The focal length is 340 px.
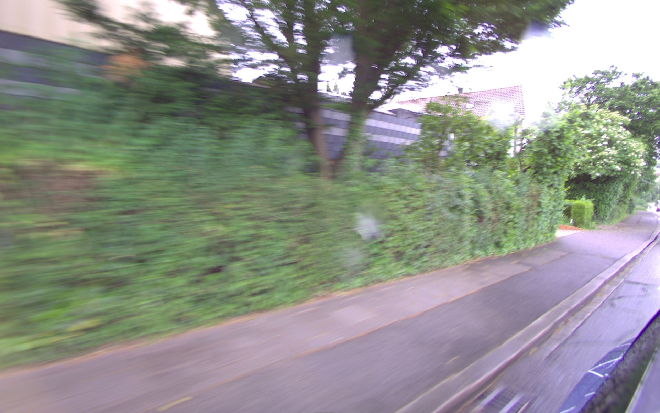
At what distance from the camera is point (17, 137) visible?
2.58m

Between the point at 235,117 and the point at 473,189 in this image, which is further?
the point at 473,189

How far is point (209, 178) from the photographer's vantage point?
3.58 m

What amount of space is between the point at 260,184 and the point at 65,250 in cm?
184

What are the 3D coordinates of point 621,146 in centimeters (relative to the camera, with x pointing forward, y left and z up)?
(1728, -1499, 275)

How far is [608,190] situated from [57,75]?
23.3 m

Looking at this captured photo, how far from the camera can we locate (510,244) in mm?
8819

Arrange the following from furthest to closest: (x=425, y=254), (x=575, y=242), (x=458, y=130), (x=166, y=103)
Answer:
(x=575, y=242) → (x=458, y=130) → (x=425, y=254) → (x=166, y=103)

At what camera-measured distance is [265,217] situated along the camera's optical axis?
4040mm

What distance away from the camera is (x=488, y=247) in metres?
8.14

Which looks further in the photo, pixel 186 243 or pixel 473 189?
pixel 473 189

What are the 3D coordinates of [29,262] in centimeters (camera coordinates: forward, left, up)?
(271, 235, -46)

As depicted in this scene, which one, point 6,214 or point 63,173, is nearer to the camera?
point 6,214

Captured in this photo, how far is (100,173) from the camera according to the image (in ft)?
9.46

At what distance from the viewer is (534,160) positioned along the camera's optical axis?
438 inches

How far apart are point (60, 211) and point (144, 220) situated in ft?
2.06

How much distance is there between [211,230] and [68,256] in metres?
1.19

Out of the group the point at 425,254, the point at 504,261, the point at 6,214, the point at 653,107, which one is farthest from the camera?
the point at 653,107

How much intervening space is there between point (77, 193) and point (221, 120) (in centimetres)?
243

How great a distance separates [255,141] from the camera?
16.1 ft

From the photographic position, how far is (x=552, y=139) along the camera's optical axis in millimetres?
9849

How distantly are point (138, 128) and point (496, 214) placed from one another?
299 inches

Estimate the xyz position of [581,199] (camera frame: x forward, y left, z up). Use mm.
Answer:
(16430, -12310, 121)
